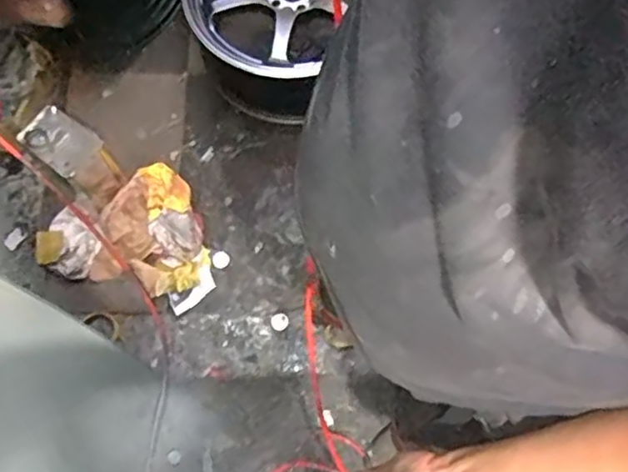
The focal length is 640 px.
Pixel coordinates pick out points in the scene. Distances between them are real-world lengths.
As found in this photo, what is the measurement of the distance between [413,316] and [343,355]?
1083 millimetres

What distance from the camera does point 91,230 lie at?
1440 millimetres

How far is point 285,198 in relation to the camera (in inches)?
61.50

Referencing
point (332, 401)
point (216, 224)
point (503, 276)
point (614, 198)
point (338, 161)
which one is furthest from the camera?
point (216, 224)

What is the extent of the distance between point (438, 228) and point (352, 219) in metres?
0.07

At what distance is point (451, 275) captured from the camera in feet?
1.04

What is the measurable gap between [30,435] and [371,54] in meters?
1.41

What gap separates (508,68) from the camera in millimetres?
257

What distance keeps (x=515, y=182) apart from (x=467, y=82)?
49 millimetres

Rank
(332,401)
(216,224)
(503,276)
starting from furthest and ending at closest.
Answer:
(216,224) → (332,401) → (503,276)

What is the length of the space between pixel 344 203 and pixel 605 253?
165 mm

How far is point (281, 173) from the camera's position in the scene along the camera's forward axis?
1.59m

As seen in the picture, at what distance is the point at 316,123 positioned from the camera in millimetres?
391

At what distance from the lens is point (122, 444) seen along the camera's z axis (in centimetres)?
138.5

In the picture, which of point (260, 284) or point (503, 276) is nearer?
point (503, 276)

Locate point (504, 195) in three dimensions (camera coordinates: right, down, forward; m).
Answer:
(0.085, -0.018, 0.285)

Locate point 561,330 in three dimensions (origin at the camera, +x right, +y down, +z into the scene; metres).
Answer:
(0.119, 0.045, 0.306)

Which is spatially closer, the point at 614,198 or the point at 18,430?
the point at 614,198

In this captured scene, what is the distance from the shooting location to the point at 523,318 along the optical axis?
307 millimetres

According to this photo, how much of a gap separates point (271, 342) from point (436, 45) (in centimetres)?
122.8

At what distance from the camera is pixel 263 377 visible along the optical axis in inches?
56.53

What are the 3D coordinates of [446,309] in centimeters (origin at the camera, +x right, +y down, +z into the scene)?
(7.1, 3.9, 34.1)

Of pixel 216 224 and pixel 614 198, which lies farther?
pixel 216 224
